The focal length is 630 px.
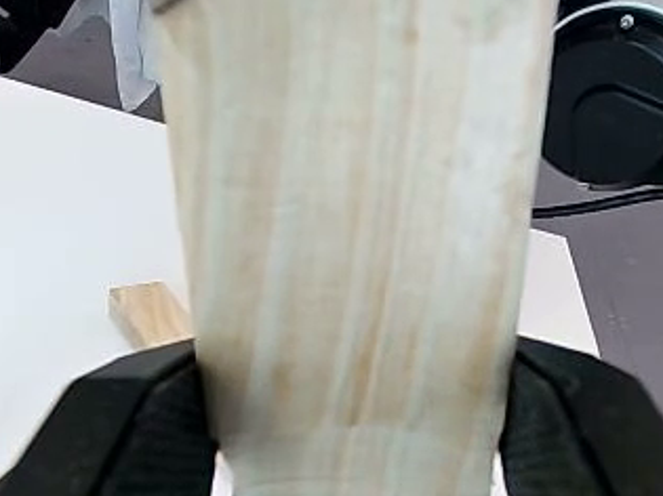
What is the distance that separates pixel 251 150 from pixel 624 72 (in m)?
0.229

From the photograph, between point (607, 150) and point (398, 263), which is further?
point (607, 150)

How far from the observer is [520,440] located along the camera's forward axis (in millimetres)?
81

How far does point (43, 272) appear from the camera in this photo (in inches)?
17.78

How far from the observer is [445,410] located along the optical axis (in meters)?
0.086

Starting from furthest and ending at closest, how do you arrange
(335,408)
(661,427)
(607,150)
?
(607,150) > (335,408) > (661,427)

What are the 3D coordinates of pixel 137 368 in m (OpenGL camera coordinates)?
(-0.025, -0.016, -0.081)

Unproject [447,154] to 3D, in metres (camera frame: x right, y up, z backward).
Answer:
(0.014, 0.011, -0.078)

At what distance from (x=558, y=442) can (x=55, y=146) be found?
0.645 m

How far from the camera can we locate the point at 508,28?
7.4 centimetres

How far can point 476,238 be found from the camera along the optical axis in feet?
0.262

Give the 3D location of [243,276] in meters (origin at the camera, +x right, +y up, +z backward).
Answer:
(-0.011, -0.004, -0.083)

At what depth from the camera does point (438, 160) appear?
0.078 m

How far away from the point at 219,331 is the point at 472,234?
3.6 cm

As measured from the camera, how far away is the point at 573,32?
26.3 cm

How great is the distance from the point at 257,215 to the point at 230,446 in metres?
0.035

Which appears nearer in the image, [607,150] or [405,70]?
[405,70]

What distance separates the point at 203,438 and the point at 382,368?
0.027m

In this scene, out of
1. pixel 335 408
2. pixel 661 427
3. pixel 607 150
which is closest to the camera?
pixel 661 427

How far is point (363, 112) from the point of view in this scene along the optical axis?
7.7 centimetres

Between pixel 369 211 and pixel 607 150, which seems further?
pixel 607 150

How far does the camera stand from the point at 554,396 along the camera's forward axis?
2.83 inches

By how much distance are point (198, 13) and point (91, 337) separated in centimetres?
36.5
